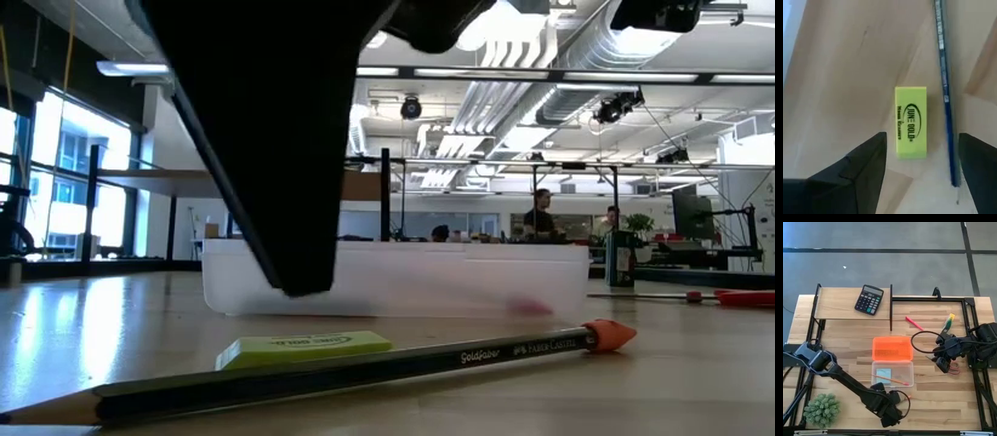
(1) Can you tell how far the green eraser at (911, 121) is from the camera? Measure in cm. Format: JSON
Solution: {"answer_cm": 12.2}
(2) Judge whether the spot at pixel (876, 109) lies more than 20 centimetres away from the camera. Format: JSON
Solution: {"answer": false}
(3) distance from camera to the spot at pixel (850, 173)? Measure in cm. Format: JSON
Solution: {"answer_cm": 6.2}
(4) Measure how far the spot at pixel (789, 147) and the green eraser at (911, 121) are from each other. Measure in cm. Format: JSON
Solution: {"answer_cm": 8.6}
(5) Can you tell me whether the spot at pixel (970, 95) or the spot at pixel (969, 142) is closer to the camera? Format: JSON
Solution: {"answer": "spot at pixel (969, 142)"}
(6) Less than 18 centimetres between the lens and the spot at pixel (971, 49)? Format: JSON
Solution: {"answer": true}
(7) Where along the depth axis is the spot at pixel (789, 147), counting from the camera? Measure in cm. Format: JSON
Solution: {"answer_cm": 13.8}
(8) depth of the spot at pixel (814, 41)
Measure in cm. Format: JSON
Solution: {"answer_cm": 12.5}
